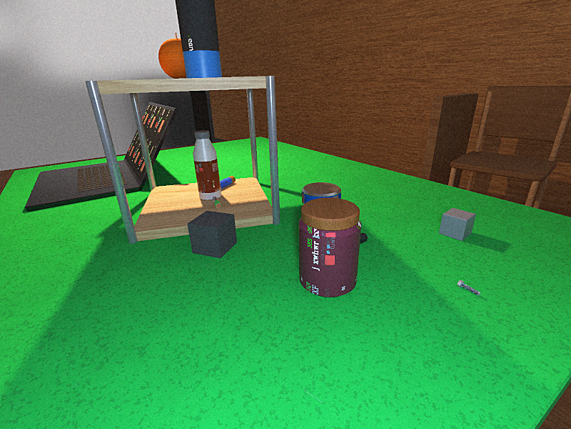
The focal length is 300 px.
Which sits further from the lens, the point at (307, 227) or the bottle near (206, 166)? Answer: bottle near (206, 166)
Which sits further from the lens, the block near (213, 234) or the laptop near (98, 175)? Answer: laptop
Which sits further from the lens, the point at (188, 148) or the point at (142, 427)? Answer: point at (188, 148)
Which sits further from the lens, the point at (235, 174) or the jar near (329, 246)? Answer: point at (235, 174)
